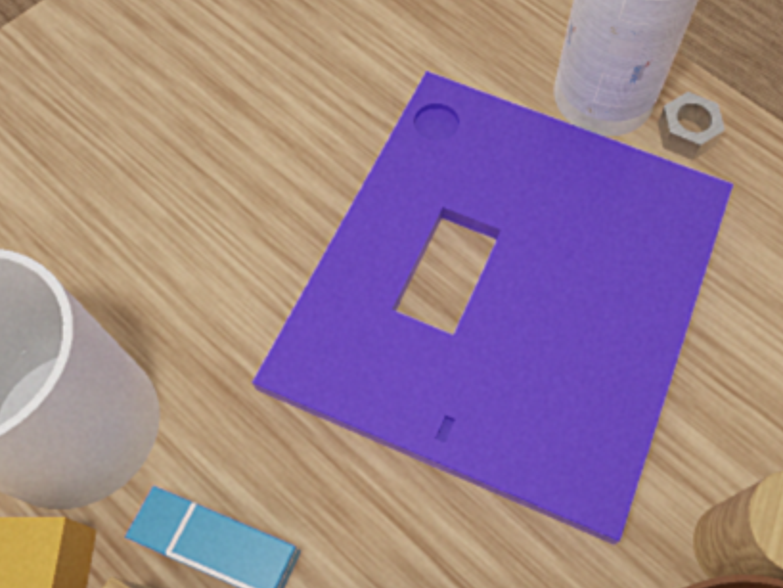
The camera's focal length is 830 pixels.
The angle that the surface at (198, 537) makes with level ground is 0 degrees.
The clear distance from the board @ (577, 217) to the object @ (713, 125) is 0.6 inches.
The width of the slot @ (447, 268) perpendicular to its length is 1.4 inches.
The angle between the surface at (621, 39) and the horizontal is 90 degrees.
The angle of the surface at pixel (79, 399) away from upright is 0 degrees.
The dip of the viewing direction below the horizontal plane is 66 degrees.
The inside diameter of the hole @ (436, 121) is 1.0 inches.
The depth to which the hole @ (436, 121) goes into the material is 0.2 inches.
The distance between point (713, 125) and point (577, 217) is 4.0 inches.
